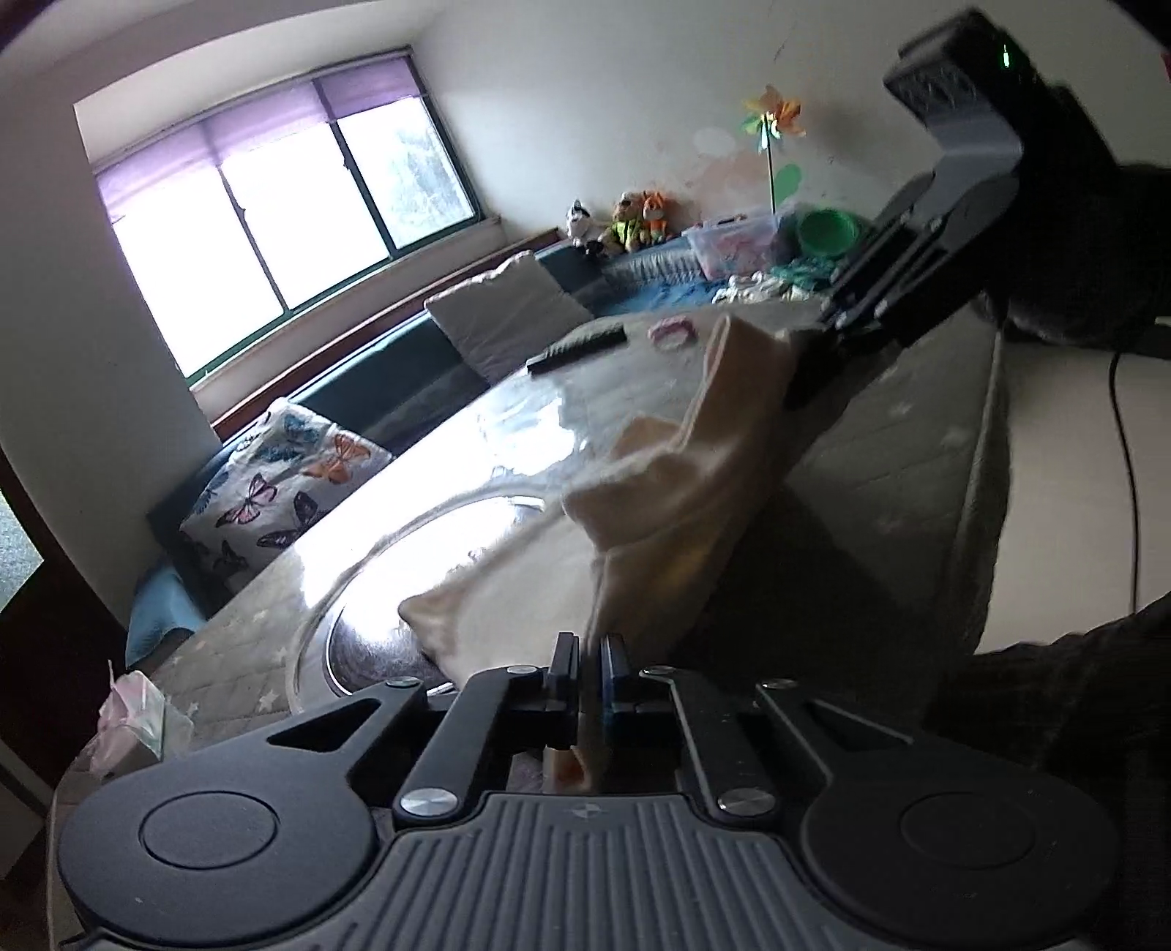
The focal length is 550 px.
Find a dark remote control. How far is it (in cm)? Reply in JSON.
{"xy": [607, 338], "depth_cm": 79.5}
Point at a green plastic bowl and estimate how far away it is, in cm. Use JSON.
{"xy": [827, 232], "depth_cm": 171.1}
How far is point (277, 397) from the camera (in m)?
1.999
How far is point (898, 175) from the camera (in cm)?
144.2
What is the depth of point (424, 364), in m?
2.039
